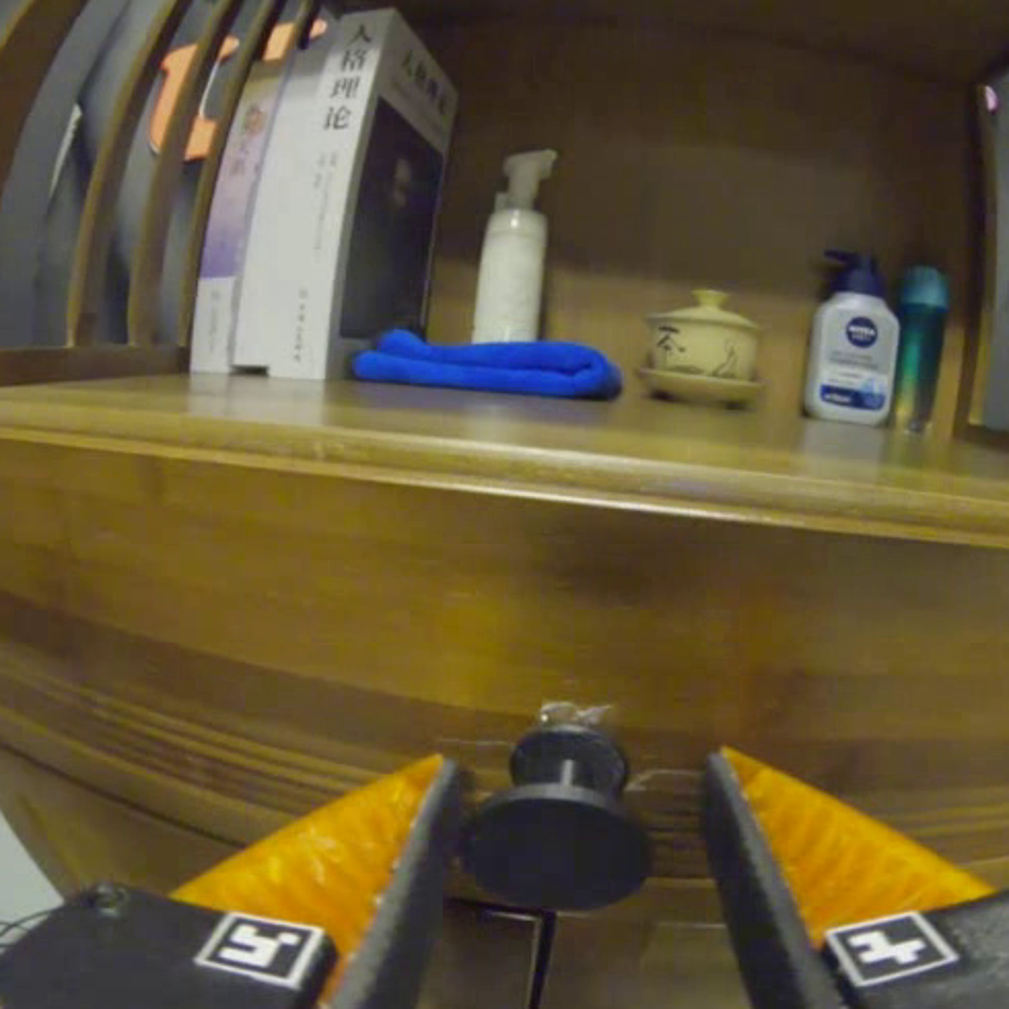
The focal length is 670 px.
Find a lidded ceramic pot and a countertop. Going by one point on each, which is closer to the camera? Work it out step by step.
Lidded ceramic pot: at (703, 346), depth: about 38.8 cm
Countertop: at (699, 464), depth: about 14.5 cm
Depths: 14.5 < 38.8
Closer: countertop
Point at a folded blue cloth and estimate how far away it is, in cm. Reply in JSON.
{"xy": [489, 365], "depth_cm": 33.3}
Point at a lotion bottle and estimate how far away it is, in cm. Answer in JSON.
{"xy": [851, 342], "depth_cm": 42.1}
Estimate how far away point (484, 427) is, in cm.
18.2
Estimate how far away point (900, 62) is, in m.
0.38
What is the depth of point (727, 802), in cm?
11.9
